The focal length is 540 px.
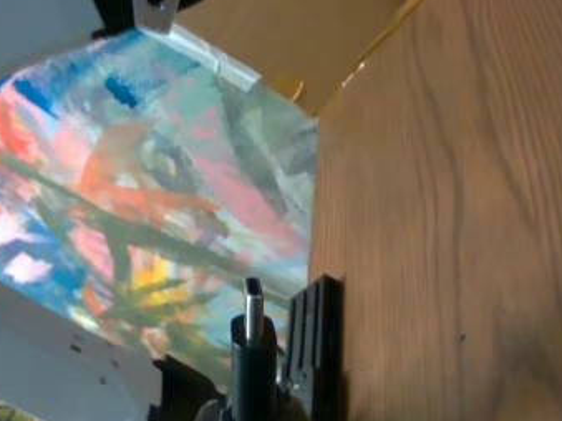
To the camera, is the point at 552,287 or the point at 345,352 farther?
the point at 345,352

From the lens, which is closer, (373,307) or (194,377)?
(194,377)

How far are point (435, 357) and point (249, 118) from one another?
57.5 cm

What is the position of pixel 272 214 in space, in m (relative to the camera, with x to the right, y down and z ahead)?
(-0.017, 0.009, 1.027)

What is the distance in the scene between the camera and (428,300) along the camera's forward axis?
1.395ft

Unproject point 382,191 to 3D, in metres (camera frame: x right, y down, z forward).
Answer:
(0.102, -0.019, 0.564)

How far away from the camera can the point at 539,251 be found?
359mm

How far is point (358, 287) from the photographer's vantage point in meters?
0.517

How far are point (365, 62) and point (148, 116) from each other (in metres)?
0.364

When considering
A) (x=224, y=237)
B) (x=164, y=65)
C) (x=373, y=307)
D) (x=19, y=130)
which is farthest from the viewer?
(x=224, y=237)

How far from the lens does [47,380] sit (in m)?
0.305

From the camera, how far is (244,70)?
0.803 meters

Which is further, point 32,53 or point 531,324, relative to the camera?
point 531,324

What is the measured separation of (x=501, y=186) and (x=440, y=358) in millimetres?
137

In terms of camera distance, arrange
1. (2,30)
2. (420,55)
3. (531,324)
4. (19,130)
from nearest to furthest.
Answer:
(2,30)
(531,324)
(420,55)
(19,130)

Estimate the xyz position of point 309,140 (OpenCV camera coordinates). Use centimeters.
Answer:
(4.4, -11.4, 89.7)

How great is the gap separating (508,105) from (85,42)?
35.3 centimetres

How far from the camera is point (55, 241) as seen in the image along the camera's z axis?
1159 millimetres

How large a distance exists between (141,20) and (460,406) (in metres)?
0.298

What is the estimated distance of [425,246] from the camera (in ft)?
1.517

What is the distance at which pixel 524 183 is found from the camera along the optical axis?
39.8cm

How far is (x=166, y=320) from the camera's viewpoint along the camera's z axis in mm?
1339

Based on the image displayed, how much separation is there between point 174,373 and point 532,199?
277 millimetres
